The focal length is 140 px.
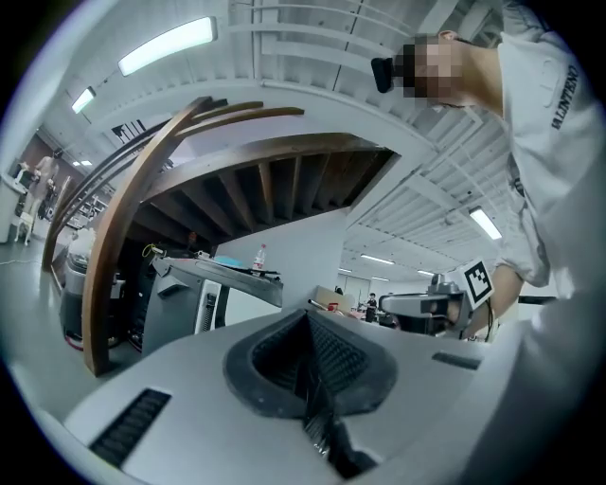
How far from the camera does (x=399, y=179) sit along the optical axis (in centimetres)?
134.8

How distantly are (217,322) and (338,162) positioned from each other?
1494 millimetres

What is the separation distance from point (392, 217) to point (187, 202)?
304.7cm

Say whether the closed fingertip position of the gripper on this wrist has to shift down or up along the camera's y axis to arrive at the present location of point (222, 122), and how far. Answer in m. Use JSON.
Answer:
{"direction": "up", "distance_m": 0.931}

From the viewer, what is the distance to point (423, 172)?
53.91 inches

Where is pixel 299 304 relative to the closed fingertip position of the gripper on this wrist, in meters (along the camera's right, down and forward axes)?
(-0.092, 0.846, 1.777)

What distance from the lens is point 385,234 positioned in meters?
3.05

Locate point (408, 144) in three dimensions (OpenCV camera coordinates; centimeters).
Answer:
(89.4, -83.4, 94.2)

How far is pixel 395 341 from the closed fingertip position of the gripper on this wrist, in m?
0.07

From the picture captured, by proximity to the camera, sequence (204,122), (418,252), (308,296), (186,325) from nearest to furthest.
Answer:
(186,325), (204,122), (308,296), (418,252)

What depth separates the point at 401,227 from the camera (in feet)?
8.86

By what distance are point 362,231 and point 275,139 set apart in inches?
111.24

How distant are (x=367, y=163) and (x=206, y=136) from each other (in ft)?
4.95

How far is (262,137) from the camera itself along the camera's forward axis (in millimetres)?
953

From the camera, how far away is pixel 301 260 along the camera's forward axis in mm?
2023

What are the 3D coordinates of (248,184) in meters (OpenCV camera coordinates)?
(-0.500, -0.490, 1.154)

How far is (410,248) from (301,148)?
3.88 meters

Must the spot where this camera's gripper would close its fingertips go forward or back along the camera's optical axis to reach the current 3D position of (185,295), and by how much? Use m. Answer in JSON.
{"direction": "forward", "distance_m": 0.364}

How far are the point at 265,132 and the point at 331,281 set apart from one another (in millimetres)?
2004

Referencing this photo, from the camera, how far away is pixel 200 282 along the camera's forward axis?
0.51m

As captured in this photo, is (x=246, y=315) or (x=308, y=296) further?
(x=308, y=296)

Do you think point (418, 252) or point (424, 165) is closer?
point (424, 165)

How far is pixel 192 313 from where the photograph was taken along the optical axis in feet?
1.52

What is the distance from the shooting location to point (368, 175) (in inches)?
64.69

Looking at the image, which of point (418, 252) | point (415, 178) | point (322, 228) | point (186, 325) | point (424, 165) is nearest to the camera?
point (186, 325)

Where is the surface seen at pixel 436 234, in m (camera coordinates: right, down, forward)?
(2.841, -0.125, 2.475)

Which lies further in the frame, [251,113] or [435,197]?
[435,197]
